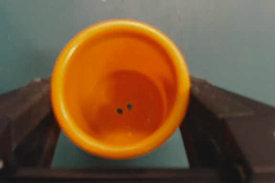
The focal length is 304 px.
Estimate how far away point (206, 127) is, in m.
0.099
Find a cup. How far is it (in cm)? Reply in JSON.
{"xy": [120, 88], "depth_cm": 15.8}
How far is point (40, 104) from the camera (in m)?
0.109
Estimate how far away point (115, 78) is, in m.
0.157
